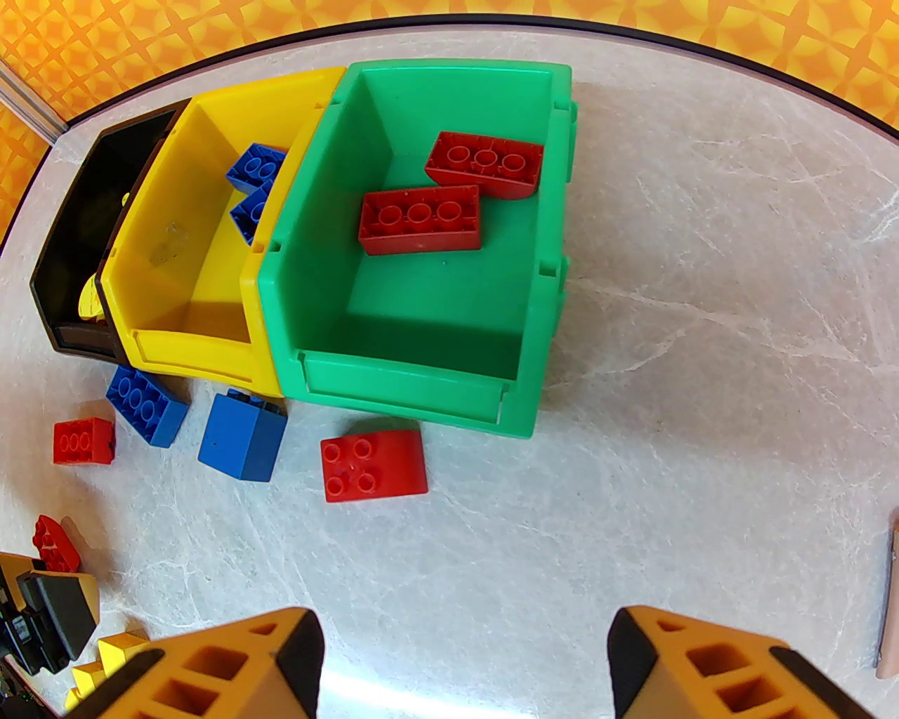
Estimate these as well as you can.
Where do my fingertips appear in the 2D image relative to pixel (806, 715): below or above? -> Above
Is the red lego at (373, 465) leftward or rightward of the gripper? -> Left
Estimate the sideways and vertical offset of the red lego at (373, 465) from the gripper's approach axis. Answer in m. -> Left by 0.040 meters, down by 0.050 meters
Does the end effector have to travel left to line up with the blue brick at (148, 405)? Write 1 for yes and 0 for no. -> 1
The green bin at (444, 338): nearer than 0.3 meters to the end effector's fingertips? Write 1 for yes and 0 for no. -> 1
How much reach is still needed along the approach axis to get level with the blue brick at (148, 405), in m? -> 0.157 meters
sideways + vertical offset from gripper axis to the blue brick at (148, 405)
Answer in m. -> Left by 0.192 meters, down by 0.040 meters
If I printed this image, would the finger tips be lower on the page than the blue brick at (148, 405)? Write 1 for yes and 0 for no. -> 1
